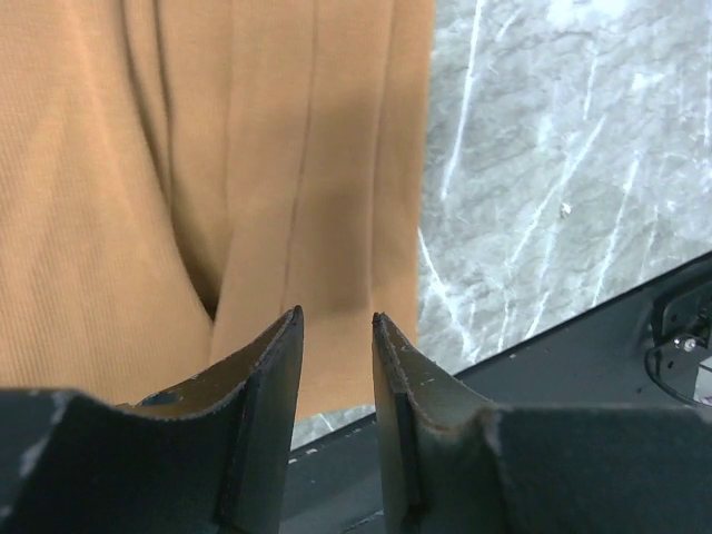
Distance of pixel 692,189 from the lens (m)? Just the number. 0.281
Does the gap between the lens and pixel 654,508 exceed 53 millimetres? no
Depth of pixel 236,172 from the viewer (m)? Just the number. 0.176
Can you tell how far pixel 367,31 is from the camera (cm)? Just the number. 17.8
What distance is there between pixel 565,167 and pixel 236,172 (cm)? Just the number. 17.5
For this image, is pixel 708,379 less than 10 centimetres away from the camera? no
